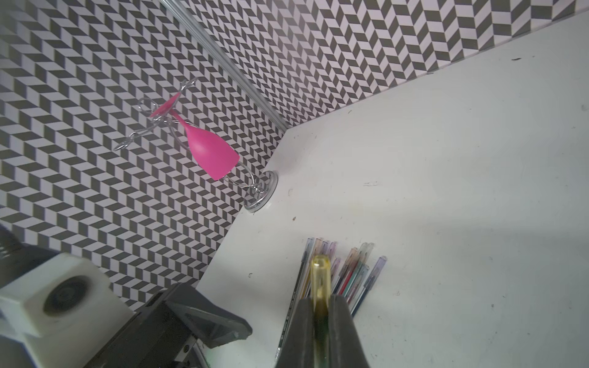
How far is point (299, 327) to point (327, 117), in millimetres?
Around 641 millimetres, point to point.
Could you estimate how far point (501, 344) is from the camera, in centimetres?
Approximately 18.5 centimetres.
